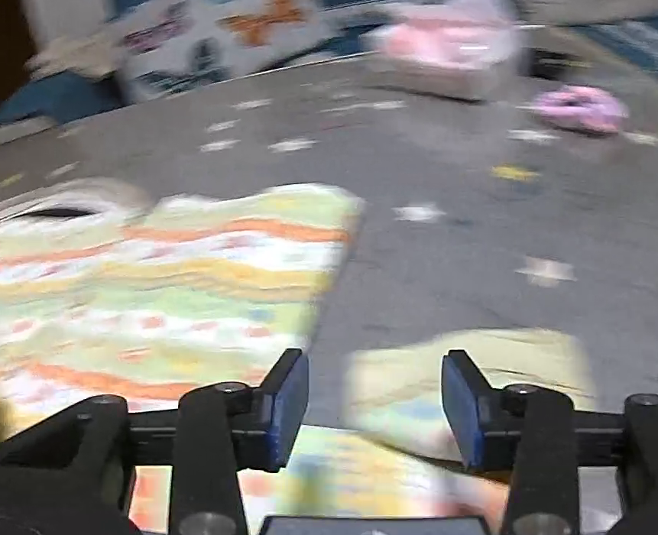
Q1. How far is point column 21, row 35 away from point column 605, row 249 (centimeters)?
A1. Roughly 231.3 cm.

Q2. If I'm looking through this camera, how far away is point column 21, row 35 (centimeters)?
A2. Roughly 189.9 cm.

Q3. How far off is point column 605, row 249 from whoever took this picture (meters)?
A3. Roughly 0.285 m.

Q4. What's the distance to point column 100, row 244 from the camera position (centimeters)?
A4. Roughly 39.2 cm.

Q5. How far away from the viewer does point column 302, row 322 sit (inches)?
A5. Roughly 11.1 in.

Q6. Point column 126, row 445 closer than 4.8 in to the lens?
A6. Yes.

